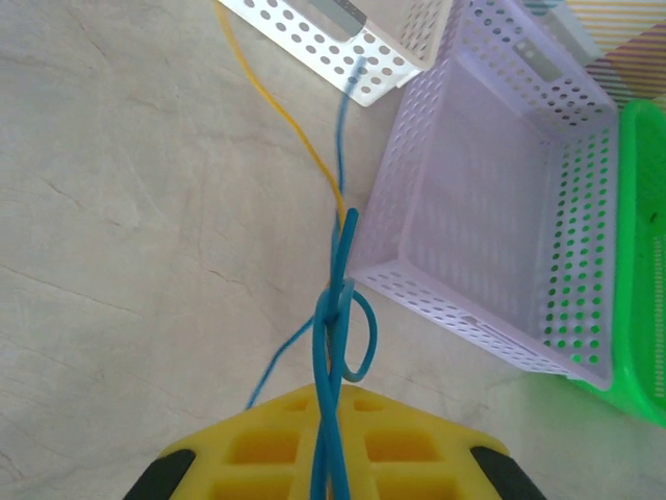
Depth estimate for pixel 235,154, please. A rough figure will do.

approx. 31 centimeters

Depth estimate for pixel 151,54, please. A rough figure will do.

approx. 29 centimeters

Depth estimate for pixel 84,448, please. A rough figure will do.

approx. 23 centimeters

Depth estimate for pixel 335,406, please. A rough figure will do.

approx. 7 centimeters

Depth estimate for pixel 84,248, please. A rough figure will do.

approx. 25 centimeters

